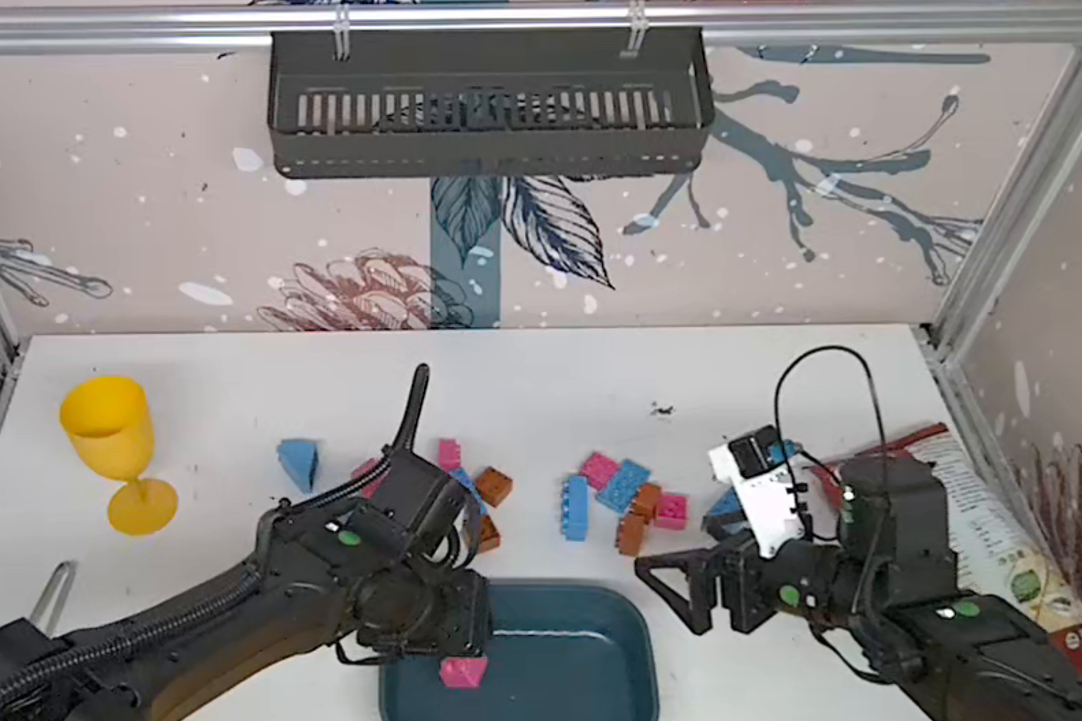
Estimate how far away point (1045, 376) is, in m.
1.12
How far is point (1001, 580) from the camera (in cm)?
98.4
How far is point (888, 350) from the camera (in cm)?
123.7
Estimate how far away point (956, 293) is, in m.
1.24
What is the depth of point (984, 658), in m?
0.58
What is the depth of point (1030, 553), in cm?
99.6
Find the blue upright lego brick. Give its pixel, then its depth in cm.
(576, 505), 106.2 cm
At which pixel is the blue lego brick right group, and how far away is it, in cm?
(628, 476), 110.6 cm
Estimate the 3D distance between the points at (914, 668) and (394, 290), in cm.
78.8
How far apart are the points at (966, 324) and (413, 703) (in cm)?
85.2
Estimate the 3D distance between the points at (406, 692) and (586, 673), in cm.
17.1
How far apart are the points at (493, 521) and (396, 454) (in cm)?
35.4
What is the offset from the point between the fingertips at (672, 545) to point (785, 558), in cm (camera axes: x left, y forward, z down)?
-5.9, -10.2, -0.2
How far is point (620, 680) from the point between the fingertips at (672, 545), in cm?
16.7
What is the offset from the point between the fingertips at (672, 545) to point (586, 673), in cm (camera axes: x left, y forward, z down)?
5.7, 9.9, 13.4
